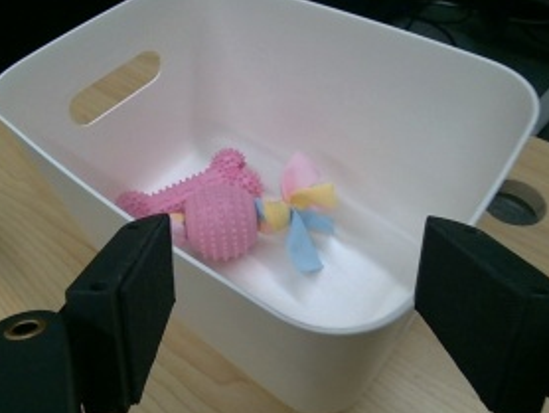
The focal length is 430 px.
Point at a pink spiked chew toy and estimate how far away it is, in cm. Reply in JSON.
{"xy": [222, 216], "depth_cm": 30.0}
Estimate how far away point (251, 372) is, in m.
0.252
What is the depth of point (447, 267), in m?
0.086
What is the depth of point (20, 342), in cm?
6.1
